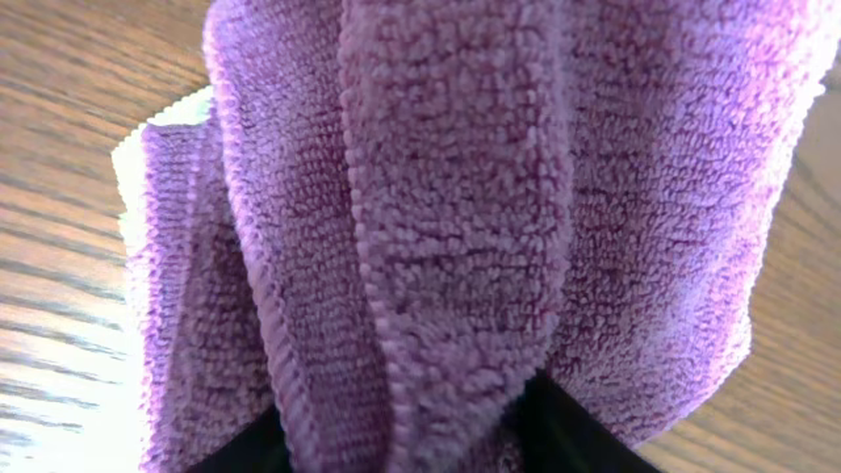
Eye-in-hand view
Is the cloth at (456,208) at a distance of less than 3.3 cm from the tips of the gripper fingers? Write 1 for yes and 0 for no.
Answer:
0
